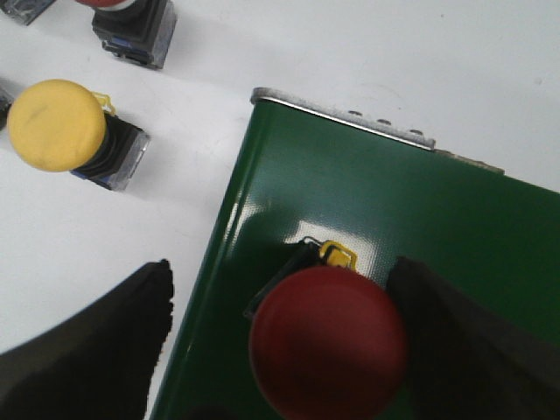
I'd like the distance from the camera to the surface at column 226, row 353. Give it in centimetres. about 17.6 centimetres
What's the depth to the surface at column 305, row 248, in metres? about 0.178 metres
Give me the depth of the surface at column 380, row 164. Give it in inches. about 7.3 inches
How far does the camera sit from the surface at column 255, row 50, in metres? about 0.259 metres
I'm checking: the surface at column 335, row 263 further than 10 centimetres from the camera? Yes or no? yes
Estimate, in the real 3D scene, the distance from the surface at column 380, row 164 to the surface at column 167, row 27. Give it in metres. about 0.147 metres
